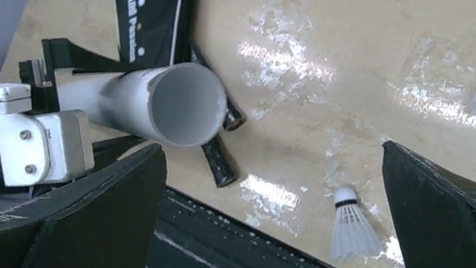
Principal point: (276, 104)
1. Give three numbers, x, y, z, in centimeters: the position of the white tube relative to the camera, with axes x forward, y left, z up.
(31.5, 8.5, -0.1)
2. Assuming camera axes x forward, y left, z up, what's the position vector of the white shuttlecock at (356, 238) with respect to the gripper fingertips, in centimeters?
(24.6, -8.5, -12.3)
